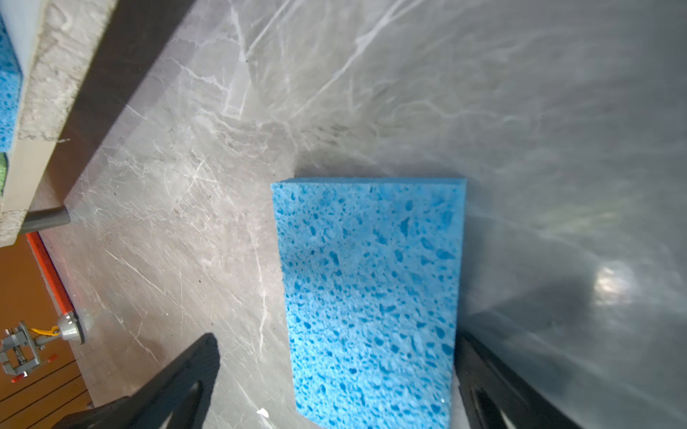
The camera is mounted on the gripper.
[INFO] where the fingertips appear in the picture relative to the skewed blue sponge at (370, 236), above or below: below
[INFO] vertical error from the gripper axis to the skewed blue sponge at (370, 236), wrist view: up: 3.9 cm
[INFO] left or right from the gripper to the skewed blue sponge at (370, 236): right
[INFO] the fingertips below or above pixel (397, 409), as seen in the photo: above
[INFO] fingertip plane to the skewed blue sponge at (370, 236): 1.5 cm
